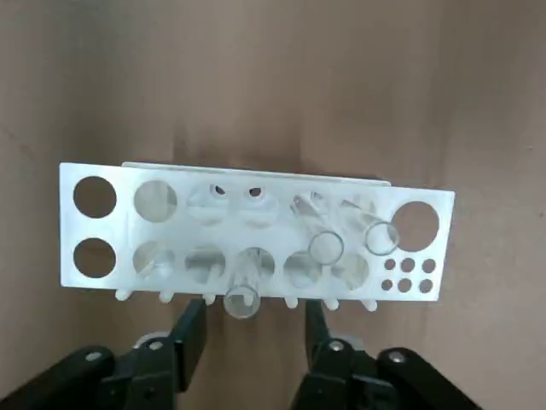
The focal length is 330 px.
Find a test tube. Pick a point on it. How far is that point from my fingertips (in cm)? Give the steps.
Where the fingertips would meet: pixel (257, 317), depth ≈ 15.6 cm
Test tube: pixel (325, 249), depth ≈ 18.8 cm
Ahead = object depth - fingertip depth = 18.8 - 15.6 = 3.2 cm
Right of the fingertips ≈ 3.7 cm
Down from the fingertips ≈ -2.8 cm
Straight-line distance = √(ahead² + right² + down²) = √(3.2² + 3.7² + (-2.8)²) = 5.6 cm
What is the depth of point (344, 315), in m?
0.300
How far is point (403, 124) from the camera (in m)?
0.278
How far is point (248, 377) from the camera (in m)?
0.302
